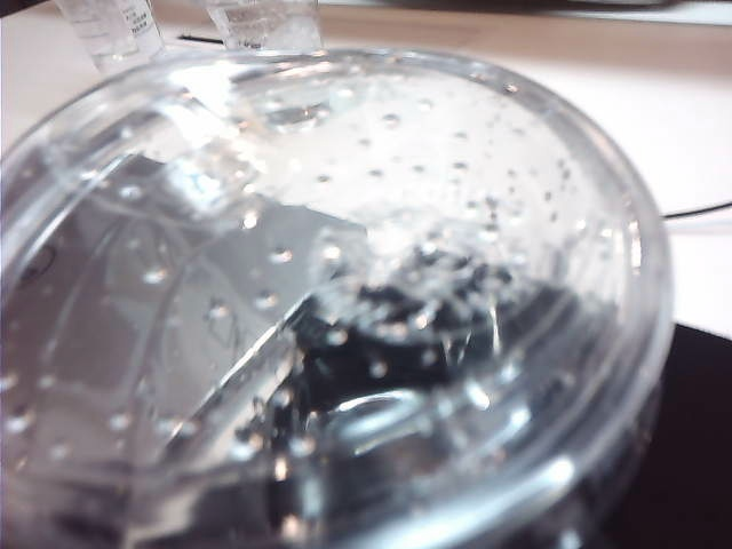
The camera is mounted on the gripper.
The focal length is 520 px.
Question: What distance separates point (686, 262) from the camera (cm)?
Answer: About 24.5 cm

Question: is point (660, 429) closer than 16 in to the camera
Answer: Yes

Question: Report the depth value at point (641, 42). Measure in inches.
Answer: About 16.8 in

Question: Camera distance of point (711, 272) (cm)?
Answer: About 23.9 cm

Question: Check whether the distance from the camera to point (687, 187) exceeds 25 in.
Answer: No

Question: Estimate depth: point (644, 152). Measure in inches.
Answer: About 12.4 in

